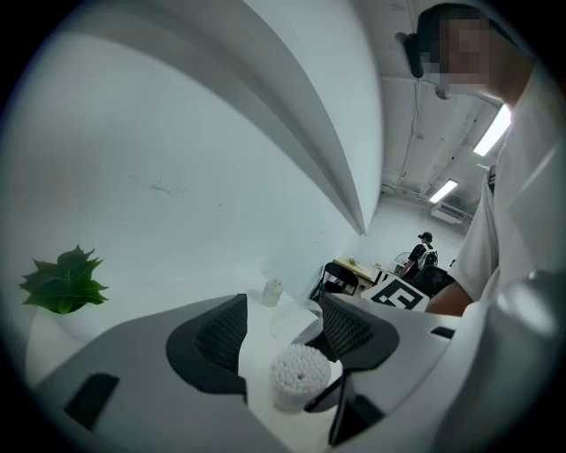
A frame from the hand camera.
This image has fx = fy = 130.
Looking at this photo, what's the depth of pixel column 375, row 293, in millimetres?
154 millimetres.
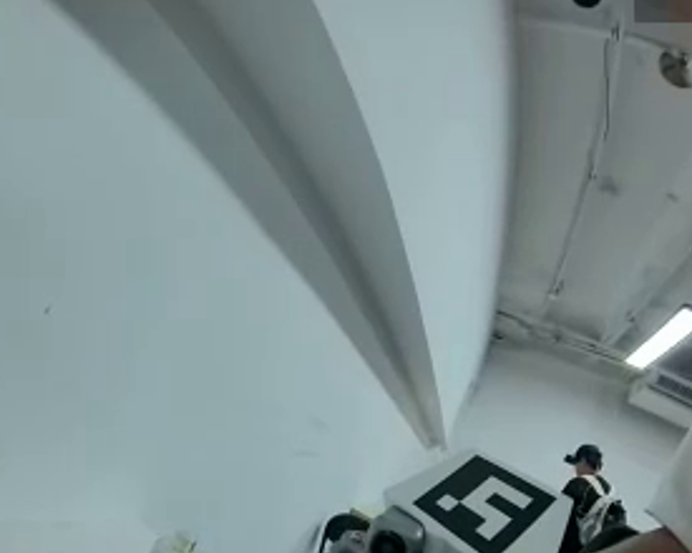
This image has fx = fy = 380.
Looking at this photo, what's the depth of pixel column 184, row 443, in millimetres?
579 millimetres.
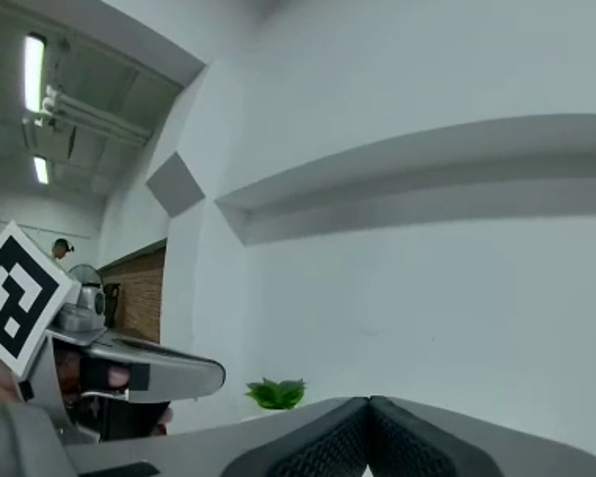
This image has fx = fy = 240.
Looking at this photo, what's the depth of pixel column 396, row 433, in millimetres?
63 millimetres.
